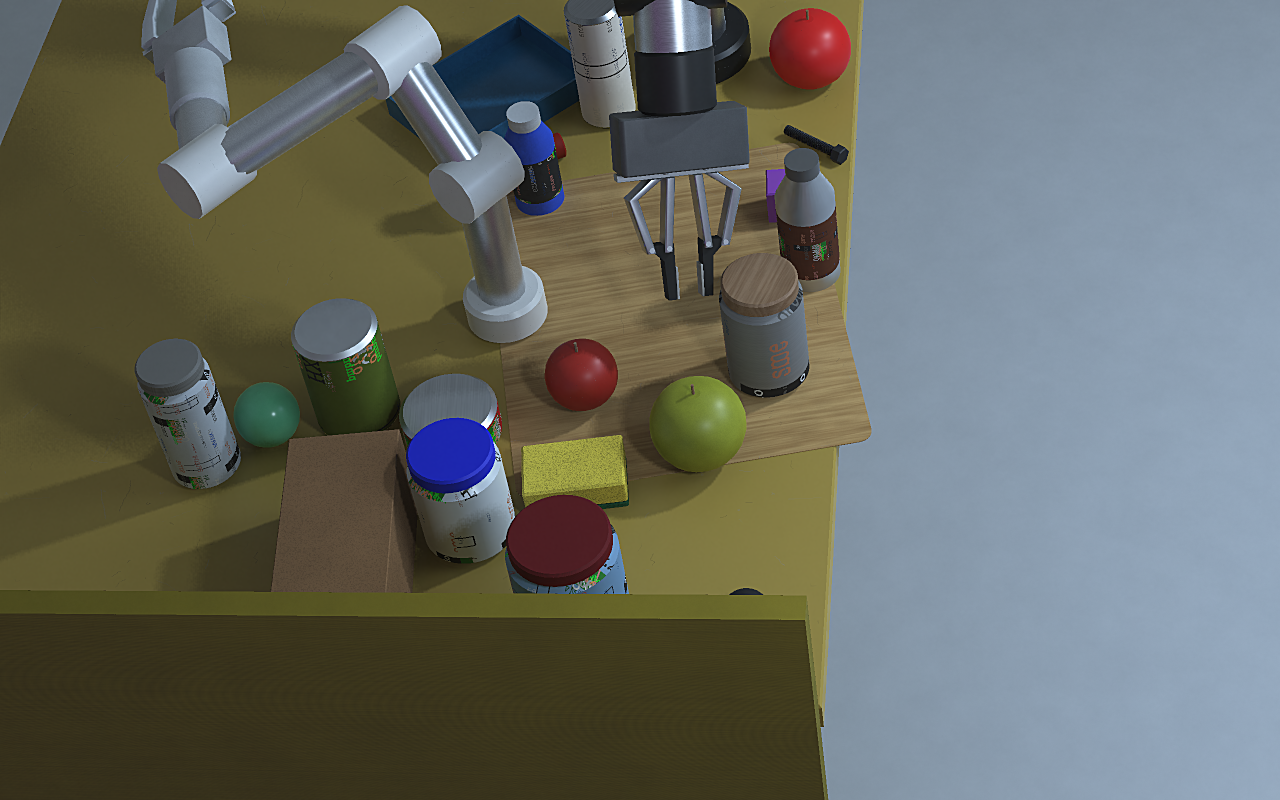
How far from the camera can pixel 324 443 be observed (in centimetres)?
189.6

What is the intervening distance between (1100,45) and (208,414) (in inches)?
68.14

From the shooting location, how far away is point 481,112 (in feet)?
7.514

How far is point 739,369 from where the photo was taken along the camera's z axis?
1971 millimetres

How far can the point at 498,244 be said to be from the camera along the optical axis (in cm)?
200.3

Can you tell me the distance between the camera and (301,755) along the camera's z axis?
1.685 meters

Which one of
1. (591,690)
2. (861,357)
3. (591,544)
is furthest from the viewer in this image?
(861,357)

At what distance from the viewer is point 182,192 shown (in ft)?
6.272

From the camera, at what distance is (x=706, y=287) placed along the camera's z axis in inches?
76.72

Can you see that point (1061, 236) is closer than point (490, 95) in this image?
No

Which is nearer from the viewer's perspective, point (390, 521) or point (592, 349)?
point (390, 521)

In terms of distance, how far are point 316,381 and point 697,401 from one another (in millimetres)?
326

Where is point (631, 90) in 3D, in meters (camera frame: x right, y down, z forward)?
(-0.008, -0.299, 2.242)

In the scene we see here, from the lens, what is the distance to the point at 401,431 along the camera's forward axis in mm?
2016

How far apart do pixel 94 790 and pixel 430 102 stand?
619mm

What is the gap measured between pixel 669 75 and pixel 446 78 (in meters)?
0.513

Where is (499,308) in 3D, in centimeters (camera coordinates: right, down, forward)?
(-12.4, -8.1, 205.3)
